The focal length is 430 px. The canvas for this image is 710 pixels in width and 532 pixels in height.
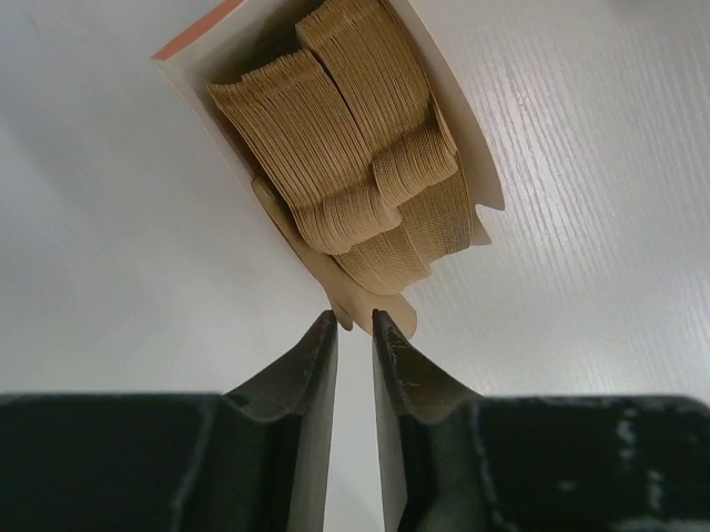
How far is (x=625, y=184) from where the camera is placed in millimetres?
245

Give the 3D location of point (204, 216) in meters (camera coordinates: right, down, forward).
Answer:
(-0.084, -0.029, 0.237)

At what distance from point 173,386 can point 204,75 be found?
0.22m

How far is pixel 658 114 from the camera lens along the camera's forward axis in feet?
0.77

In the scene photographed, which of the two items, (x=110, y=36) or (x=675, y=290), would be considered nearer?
(x=110, y=36)

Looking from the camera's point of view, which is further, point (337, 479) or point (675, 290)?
point (337, 479)

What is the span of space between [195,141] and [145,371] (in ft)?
0.47

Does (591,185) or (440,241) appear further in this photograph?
(591,185)

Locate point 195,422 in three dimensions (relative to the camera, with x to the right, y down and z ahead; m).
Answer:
(-0.013, 0.012, 0.033)

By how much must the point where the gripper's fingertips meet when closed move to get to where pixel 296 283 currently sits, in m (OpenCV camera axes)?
(-0.034, -0.010, 0.104)

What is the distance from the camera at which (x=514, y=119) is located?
229 mm

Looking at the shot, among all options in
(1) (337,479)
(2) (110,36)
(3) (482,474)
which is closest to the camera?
(3) (482,474)

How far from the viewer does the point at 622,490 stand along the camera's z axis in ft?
0.10

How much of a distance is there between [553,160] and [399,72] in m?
0.16

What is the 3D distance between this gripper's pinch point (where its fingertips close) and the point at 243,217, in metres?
0.12

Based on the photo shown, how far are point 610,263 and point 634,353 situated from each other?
70 mm

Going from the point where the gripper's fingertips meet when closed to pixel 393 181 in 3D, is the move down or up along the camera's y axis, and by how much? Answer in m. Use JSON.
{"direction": "up", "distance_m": 0.043}

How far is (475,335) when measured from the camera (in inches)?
10.72

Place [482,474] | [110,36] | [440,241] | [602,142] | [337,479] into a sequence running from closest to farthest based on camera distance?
1. [482,474]
2. [440,241]
3. [110,36]
4. [602,142]
5. [337,479]

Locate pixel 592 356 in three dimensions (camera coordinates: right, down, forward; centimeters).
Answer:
(15.4, 5.7, 28.3)

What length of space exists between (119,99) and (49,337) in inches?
5.78

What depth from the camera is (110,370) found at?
0.869 ft

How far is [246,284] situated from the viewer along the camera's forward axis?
0.25 meters

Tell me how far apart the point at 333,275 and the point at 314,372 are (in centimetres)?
5.8

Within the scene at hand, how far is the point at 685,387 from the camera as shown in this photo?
0.30 meters

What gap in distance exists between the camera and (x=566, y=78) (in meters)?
0.22

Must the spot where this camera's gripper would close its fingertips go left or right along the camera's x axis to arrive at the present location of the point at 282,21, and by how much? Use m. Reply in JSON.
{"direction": "left", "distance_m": 0.018}
